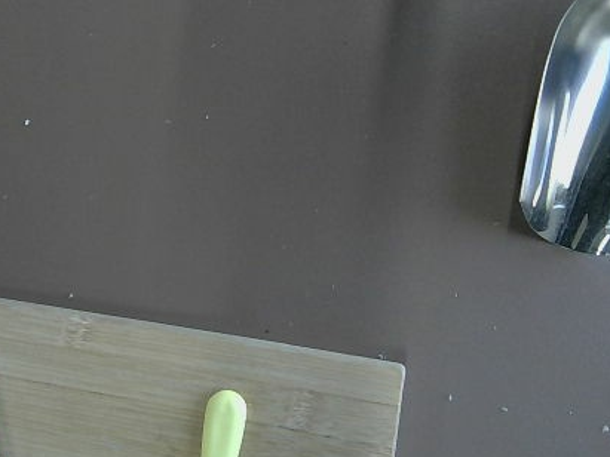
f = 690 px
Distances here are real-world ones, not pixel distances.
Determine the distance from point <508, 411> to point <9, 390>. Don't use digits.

Twenty-eight centimetres

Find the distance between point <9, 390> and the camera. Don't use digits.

Forty centimetres

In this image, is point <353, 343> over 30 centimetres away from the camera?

Yep

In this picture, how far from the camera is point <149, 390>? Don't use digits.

Thirty-eight centimetres

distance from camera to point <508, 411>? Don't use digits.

Thirty-seven centimetres

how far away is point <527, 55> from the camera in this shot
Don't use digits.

Thirty-eight centimetres

